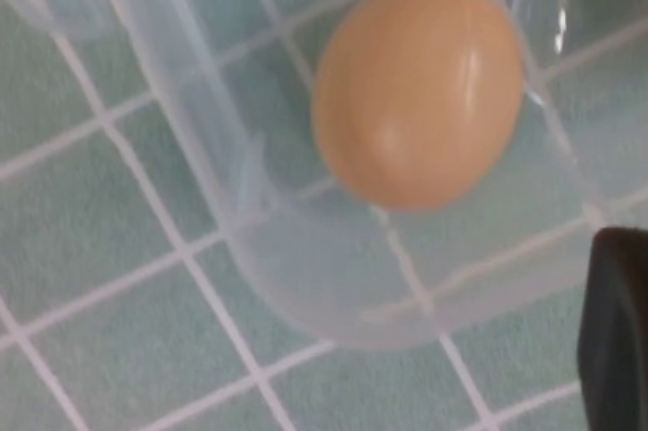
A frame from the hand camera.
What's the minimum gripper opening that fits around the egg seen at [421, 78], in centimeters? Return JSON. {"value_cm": 4.8}
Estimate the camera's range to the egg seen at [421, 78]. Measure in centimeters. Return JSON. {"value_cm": 19.1}
